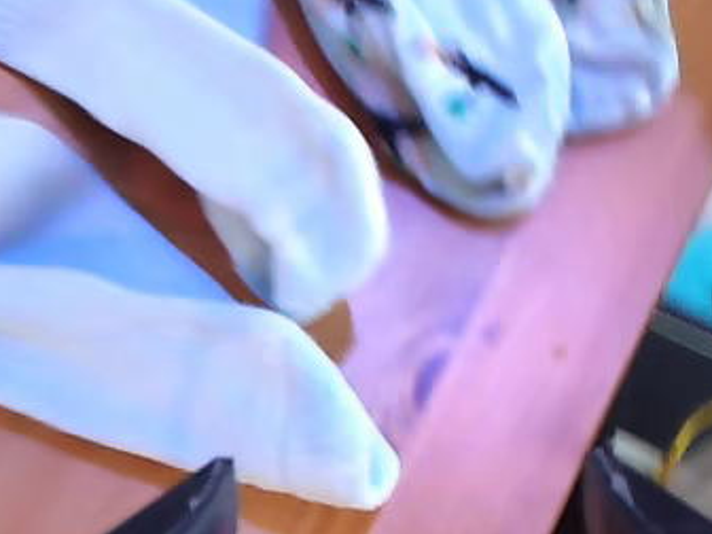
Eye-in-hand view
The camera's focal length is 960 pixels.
Query: At what distance from the camera does pixel (28, 299) appear?
1) 78.6 centimetres 2) 43.0 centimetres 3) 23.6 centimetres 4) 143.5 centimetres
Result: 3) 23.6 centimetres
Query: Depth of pixel (566, 176) from the viewer?
1) 25.2 centimetres 2) 53.1 centimetres
Result: 1) 25.2 centimetres
Query: distance from pixel (575, 143) to the plain blue socks @ (90, 13)?
1) 4.5 centimetres 2) 13.2 centimetres 3) 6.4 centimetres 4) 9.2 centimetres
Result: 2) 13.2 centimetres
Query: Determine whether the plain blue socks @ (90, 13) is located at a distance greater than 40 centimetres from the camera.
1) No 2) Yes
Result: 1) No
Query: What's the spatial distance between pixel (28, 299) and pixel (566, 176)?
1) 43.3 centimetres 2) 14.0 centimetres 3) 29.7 centimetres 4) 20.4 centimetres
Result: 2) 14.0 centimetres
Query: Could you estimate how far pixel (537, 60) is from the camera?
1) 45.8 centimetres 2) 23.6 centimetres
Result: 2) 23.6 centimetres
